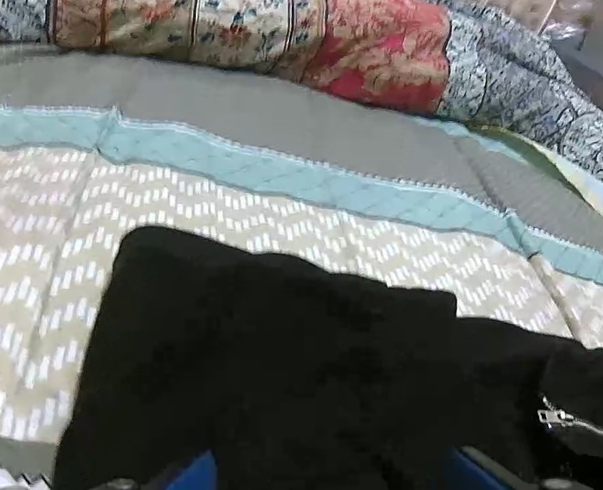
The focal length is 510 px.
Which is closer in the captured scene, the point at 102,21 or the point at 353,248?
the point at 353,248

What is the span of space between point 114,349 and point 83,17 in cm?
51.8

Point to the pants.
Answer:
[300,390]

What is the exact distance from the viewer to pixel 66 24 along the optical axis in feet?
1.840

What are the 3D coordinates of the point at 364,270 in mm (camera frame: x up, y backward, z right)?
(-20, -405, 50)

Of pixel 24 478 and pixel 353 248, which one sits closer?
pixel 24 478

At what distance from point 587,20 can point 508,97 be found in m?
0.844

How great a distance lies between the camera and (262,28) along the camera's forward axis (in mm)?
642

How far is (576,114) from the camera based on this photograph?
854mm

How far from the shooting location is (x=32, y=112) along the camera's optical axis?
448mm

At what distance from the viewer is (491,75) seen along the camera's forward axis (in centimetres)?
79.7

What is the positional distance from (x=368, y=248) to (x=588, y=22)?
4.557 ft

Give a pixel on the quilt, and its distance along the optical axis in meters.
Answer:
(205, 3), 0.608 meters

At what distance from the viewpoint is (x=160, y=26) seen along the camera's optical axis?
1.969 feet

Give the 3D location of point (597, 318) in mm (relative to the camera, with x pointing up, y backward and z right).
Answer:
(-67, -471, 312)

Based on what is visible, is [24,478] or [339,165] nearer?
[24,478]

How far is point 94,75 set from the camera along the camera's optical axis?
0.549 m

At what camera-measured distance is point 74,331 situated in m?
0.259

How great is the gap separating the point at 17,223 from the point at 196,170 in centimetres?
17.8
